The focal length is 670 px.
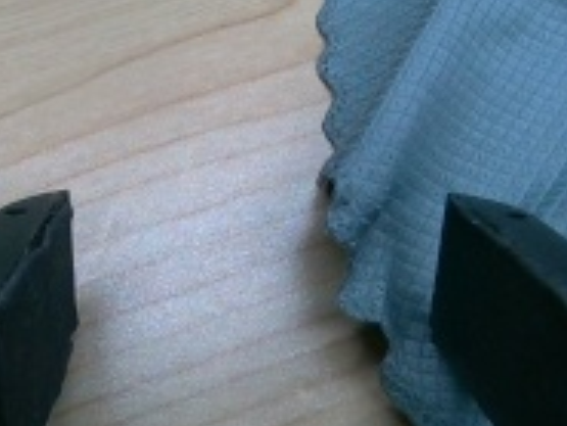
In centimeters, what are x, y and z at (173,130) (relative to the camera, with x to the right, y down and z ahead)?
(-2.1, -1.6, 12.4)

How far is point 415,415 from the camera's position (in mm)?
94

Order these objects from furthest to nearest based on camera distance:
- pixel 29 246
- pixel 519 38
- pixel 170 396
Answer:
pixel 519 38
pixel 170 396
pixel 29 246

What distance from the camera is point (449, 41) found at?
4.71 inches

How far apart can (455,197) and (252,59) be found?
0.194ft

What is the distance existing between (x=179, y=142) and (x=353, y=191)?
0.038 m

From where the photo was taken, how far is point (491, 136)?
0.114 m

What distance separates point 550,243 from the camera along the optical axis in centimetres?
8.2

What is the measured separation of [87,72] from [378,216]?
0.066 meters

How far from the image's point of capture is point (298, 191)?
0.121 meters

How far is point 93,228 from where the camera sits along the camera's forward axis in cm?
11.2

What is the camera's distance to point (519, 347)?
3.05 inches

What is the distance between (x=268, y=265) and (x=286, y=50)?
1.93 inches

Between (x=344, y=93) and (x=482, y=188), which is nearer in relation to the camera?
(x=482, y=188)

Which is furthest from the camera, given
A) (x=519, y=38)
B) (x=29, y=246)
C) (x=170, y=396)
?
(x=519, y=38)

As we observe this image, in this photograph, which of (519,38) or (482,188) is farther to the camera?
(519,38)

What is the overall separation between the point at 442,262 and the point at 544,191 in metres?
0.027

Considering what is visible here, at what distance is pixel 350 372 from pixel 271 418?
0.014m

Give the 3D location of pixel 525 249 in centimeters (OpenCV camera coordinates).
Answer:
(2.7, 0.4, 8.0)

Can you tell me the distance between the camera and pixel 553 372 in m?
0.072

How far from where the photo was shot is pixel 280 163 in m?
0.123

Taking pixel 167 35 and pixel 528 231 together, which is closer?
pixel 528 231

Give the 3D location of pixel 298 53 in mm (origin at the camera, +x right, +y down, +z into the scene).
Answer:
(3, -33, 138)
